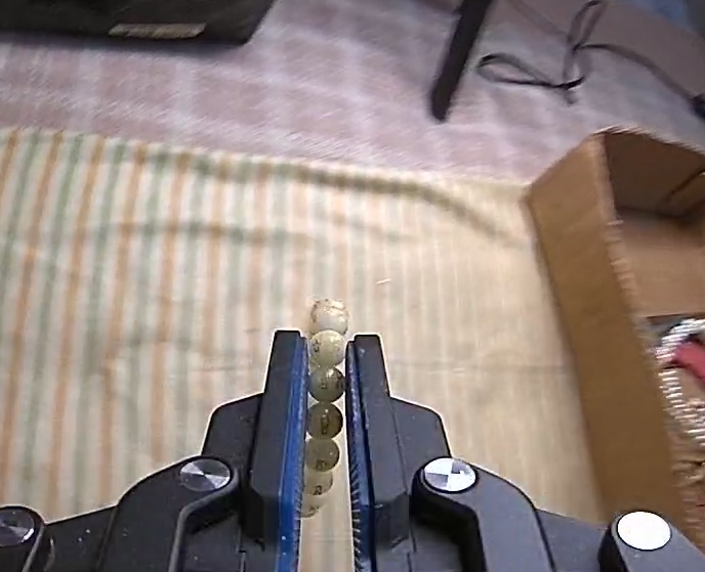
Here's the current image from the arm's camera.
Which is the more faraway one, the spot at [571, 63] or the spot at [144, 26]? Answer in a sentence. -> Checking the spot at [571, 63] against the spot at [144, 26], the farther from the camera turns out to be the spot at [571, 63].
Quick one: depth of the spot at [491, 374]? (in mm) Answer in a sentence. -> The range from the camera to the spot at [491, 374] is 291 mm.
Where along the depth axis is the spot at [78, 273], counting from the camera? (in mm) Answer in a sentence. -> The estimated depth of the spot at [78, 273] from the camera is 229 mm.
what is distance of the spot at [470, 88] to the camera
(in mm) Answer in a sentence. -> The picture puts the spot at [470, 88] at a depth of 383 mm.
